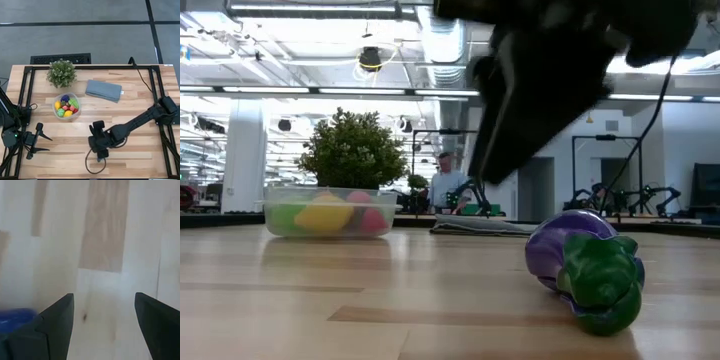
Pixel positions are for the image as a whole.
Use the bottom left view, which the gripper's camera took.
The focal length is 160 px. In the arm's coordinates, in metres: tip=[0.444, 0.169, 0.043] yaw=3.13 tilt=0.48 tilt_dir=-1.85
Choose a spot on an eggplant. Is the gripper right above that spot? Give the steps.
Eggplant: pixel (1, 321)
Where the gripper would land: (92, 294)
Error right in the image ~ -0.074 m
Error up in the image ~ -0.019 m
Image right, in the arm's axes = (cos(yaw), sin(yaw)) = (cos(3.13), sin(3.13)) = (-1.000, 0.012)
Image up, in the arm's axes = (-sin(yaw), cos(yaw)) = (-0.012, -1.000)
Move = error right * image right + error up * image up = -0.074 * (-1.000, 0.012) + (-0.019) * (-0.012, -1.000) = (0.074, 0.018) m
Target = tip + move = (0.444, 0.169) + (0.074, 0.018) = (0.518, 0.187) m
Length of the move = sqrt(0.074**2 + 0.018**2) = 0.076 m
Lined up (within 0.02 m)? 0.076 >= 0.02, so no
